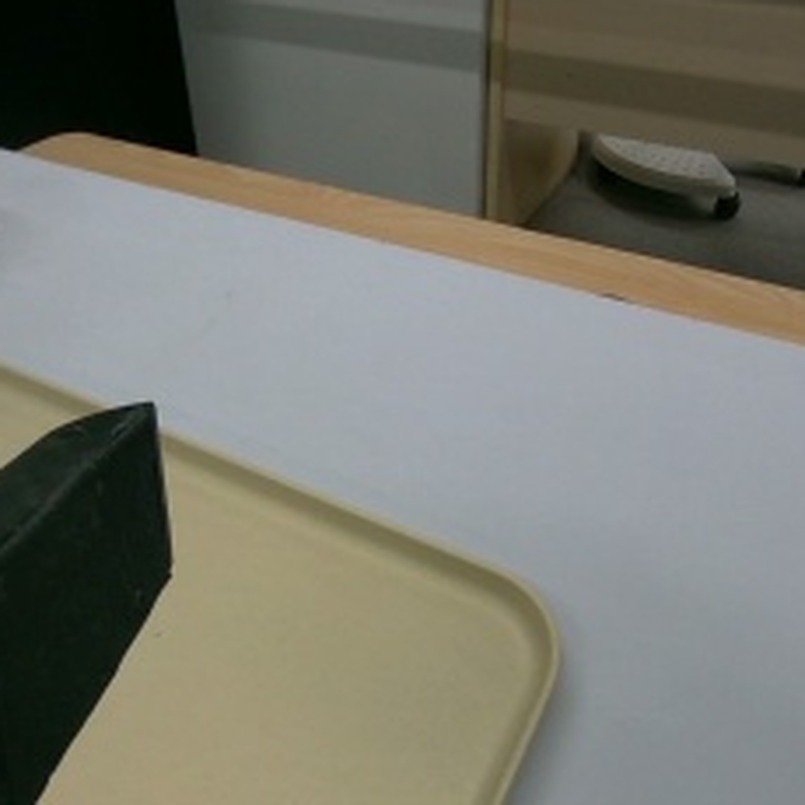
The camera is 0.23 meters above the table.
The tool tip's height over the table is 0.15 meters.
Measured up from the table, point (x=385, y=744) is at 0.00 meters.
